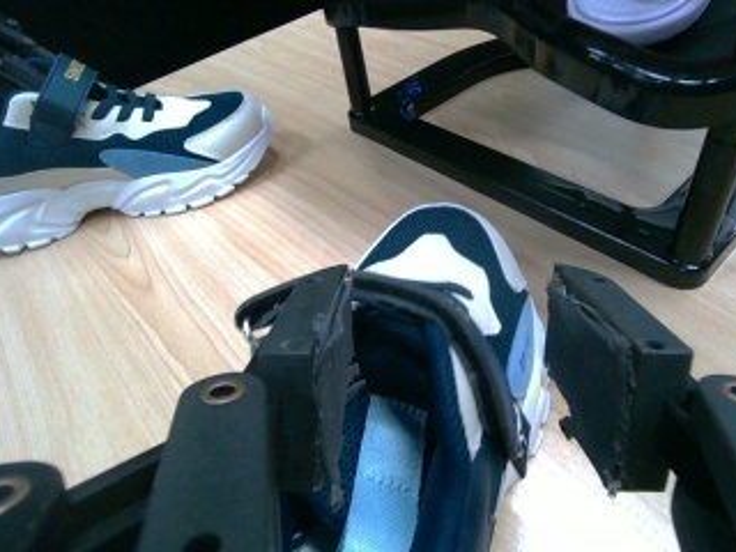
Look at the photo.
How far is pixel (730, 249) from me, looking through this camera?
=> ~230 mm
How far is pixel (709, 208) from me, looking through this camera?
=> ~200 mm
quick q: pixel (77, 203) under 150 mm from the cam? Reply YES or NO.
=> NO
